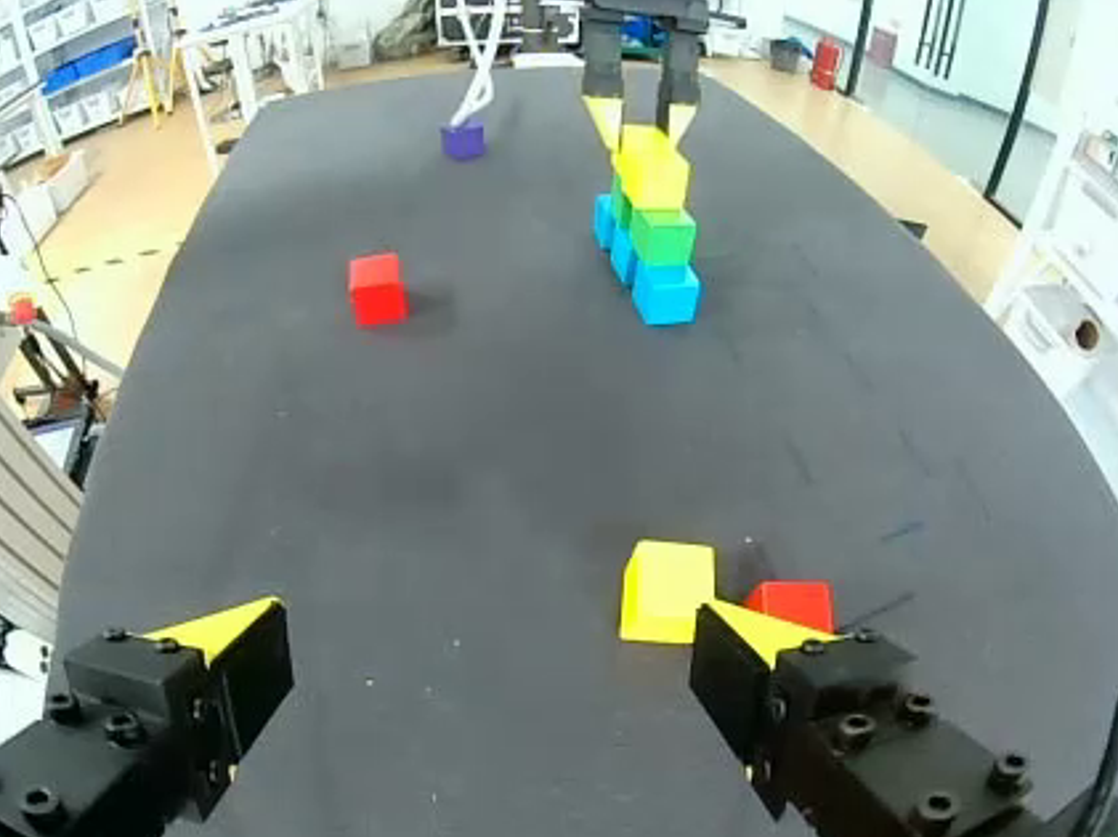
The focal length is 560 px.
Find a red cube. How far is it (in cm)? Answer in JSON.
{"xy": [373, 277], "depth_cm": 31.4}
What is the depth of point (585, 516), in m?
0.24
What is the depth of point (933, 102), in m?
2.87
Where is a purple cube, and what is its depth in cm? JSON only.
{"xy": [460, 139], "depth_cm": 47.5}
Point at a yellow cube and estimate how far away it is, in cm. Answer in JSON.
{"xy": [667, 577], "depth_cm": 19.3}
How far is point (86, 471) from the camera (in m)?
0.76
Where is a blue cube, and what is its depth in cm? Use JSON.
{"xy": [667, 290], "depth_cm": 31.4}
